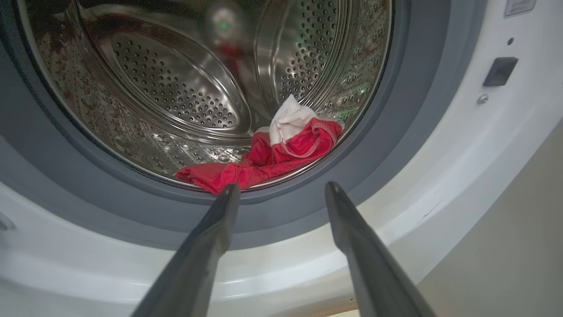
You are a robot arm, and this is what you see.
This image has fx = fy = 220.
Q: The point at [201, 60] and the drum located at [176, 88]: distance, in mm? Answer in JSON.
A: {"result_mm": 85}
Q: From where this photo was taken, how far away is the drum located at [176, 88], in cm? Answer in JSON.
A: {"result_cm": 46.1}
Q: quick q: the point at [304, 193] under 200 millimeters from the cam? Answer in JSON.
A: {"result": false}
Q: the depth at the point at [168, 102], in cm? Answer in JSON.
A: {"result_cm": 47.5}
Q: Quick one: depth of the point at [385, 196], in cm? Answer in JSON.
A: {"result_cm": 22.7}
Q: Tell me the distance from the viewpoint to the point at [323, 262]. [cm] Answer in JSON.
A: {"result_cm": 27.8}
